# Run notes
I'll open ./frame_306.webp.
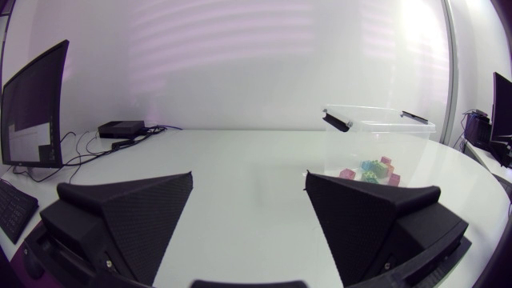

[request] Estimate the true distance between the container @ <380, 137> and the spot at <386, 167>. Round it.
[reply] 4 inches.
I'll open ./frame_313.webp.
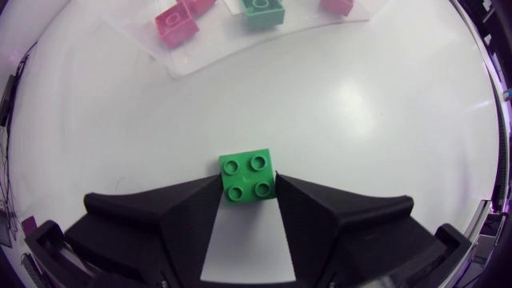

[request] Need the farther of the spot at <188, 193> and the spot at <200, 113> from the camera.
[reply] The spot at <200, 113>.
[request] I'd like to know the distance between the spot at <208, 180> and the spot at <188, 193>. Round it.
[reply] 1 inch.
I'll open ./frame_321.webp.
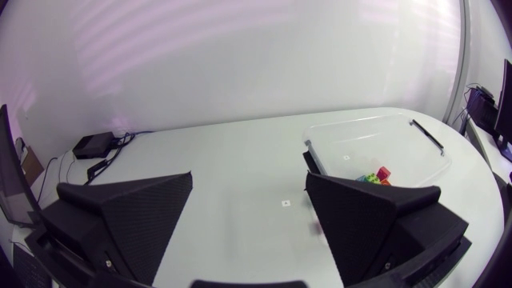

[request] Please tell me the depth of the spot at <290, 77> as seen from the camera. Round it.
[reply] 25 inches.
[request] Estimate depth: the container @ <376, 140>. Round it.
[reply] 20 inches.
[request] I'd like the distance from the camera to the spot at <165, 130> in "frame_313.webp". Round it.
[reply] 5 inches.
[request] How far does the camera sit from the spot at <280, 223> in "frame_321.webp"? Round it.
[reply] 13 inches.
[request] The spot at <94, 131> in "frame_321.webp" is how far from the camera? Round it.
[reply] 27 inches.
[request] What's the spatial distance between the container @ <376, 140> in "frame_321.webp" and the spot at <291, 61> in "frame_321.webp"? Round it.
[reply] 16 inches.
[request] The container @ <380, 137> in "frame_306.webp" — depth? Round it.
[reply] 11 inches.
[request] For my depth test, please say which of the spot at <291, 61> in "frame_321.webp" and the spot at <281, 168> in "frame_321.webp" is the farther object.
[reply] The spot at <291, 61> in "frame_321.webp".
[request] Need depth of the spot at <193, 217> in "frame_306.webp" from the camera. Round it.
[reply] 12 inches.
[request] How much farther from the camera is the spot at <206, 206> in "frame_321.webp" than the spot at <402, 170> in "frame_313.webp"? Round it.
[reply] 11 inches.
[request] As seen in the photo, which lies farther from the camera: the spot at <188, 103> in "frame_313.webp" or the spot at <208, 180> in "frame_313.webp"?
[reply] The spot at <188, 103> in "frame_313.webp".
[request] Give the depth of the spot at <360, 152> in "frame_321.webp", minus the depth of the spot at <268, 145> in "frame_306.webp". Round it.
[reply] -6 inches.
